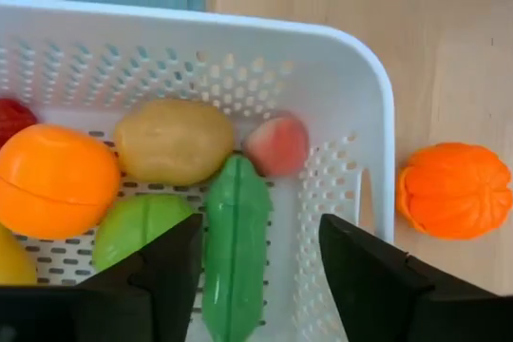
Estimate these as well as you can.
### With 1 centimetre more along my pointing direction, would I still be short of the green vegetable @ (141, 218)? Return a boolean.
true

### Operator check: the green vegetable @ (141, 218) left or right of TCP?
left

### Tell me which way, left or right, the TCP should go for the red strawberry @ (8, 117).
left

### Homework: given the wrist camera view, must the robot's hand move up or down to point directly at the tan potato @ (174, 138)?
up

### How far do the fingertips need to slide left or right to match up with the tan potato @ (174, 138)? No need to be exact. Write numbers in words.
four centimetres left

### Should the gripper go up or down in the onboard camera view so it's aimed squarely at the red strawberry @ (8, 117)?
up

